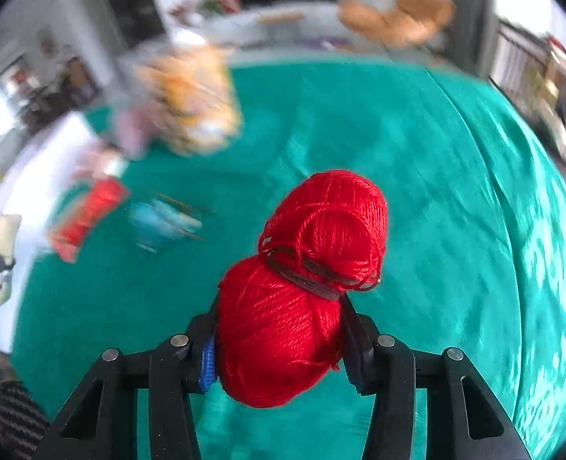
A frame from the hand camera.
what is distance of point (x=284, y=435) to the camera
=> 5.0 in
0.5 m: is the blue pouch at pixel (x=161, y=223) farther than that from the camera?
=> no
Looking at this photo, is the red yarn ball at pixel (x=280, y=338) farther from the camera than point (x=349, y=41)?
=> no
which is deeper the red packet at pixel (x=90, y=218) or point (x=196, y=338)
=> the red packet at pixel (x=90, y=218)
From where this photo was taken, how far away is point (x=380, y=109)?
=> 11.5 in
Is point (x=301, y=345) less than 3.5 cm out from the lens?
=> no
